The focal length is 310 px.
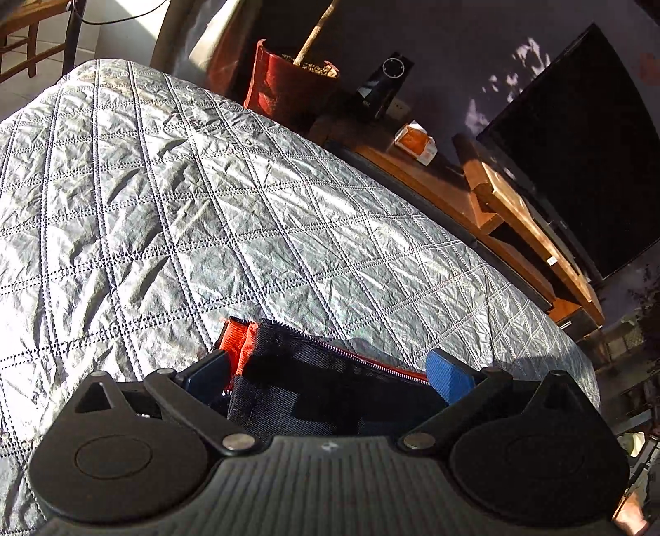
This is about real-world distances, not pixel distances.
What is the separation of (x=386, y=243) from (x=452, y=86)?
1.004 m

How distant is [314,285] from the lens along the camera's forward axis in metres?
0.256

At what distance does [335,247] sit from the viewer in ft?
0.962

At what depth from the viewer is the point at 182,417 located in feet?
0.222

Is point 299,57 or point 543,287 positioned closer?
point 299,57

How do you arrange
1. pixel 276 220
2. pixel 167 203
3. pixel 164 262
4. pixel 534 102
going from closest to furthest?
pixel 164 262
pixel 167 203
pixel 276 220
pixel 534 102

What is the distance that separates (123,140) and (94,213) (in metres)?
0.096

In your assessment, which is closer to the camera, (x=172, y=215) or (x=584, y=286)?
(x=172, y=215)

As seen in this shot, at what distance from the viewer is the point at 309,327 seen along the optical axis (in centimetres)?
23.1

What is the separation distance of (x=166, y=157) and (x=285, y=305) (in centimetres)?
17.9

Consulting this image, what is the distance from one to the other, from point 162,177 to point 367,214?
0.709 feet

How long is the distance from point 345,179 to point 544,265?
1148 mm

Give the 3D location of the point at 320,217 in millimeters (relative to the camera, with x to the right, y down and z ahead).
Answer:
(-8, -64, 305)

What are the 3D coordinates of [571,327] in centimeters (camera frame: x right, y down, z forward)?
(121.0, 23.2, 116.3)

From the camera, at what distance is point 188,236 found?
215 mm

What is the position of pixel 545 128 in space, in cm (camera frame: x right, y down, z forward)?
(69.8, -49.0, 71.0)

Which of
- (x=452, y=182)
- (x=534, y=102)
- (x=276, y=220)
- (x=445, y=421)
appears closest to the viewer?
(x=445, y=421)

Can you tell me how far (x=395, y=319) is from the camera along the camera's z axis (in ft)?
0.930

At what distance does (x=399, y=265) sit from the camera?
33.0 centimetres

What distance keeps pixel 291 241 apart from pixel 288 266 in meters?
0.029

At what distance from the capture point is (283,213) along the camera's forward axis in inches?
11.05

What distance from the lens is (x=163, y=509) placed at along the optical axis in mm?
36

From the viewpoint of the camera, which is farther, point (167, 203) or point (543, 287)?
point (543, 287)
